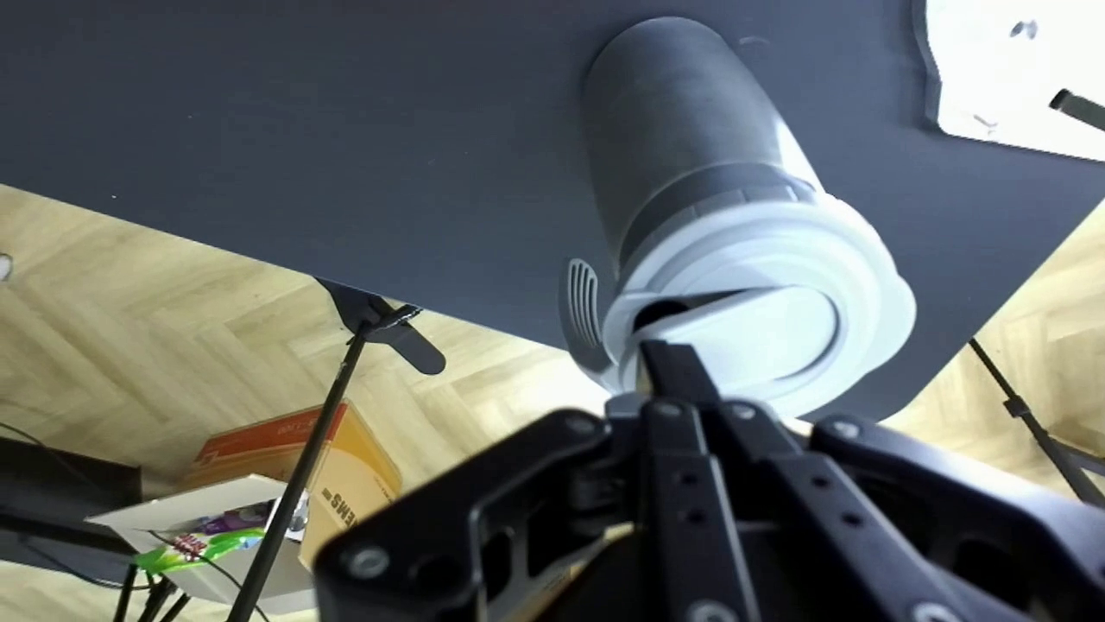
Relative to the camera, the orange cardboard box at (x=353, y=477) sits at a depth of one hundred forty-nine centimetres.
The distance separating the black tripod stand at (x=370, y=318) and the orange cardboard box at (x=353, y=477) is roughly forty-three centimetres.
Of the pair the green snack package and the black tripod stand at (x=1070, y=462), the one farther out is the green snack package.
